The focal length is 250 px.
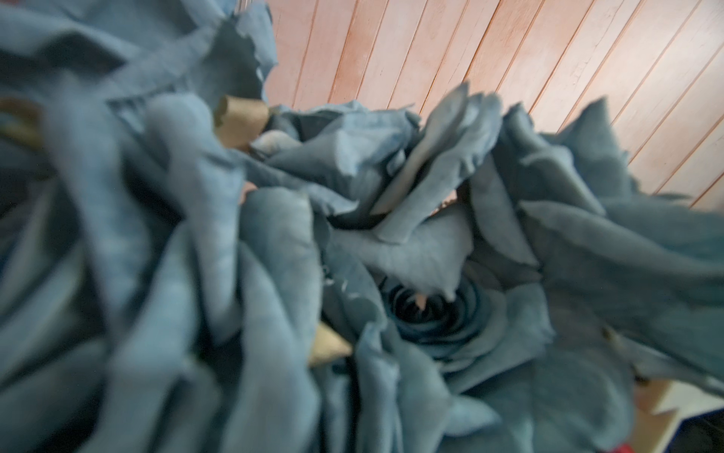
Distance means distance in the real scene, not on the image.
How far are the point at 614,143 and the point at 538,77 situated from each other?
21.59 inches

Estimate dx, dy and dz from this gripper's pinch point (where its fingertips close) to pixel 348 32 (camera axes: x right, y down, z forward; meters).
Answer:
(-0.012, -0.418, 0.401)

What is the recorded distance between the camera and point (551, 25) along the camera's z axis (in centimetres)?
44.2

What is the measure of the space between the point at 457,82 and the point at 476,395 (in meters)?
0.552

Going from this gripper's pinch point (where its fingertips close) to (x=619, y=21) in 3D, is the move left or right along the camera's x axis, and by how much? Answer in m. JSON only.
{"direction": "right", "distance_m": 0.444}

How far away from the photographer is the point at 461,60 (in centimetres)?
48.1

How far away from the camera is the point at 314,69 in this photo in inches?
20.79

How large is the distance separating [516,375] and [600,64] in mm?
624

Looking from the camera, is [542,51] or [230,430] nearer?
[230,430]

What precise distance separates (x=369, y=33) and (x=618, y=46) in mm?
432

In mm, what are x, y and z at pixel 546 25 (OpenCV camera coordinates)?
(336, -341, 443)

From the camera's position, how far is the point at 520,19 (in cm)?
44.5

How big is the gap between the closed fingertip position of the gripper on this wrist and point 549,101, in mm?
606

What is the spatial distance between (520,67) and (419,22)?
0.668 ft

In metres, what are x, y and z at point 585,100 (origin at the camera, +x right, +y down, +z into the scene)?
(0.427, -0.230, 0.468)

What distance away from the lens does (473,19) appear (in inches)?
17.98

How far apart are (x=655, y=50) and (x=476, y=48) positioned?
28.5cm

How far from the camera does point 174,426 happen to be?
51 millimetres

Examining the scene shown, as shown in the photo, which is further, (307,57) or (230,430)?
(307,57)

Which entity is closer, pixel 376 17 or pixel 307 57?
pixel 376 17

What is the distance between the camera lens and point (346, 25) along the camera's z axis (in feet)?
1.614

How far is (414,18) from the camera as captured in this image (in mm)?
471

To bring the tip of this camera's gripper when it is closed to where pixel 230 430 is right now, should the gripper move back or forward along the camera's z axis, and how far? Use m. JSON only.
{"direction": "back", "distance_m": 0.045}

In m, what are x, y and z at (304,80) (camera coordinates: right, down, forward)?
(-0.108, -0.304, 0.539)

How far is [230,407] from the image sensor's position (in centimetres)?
5.2
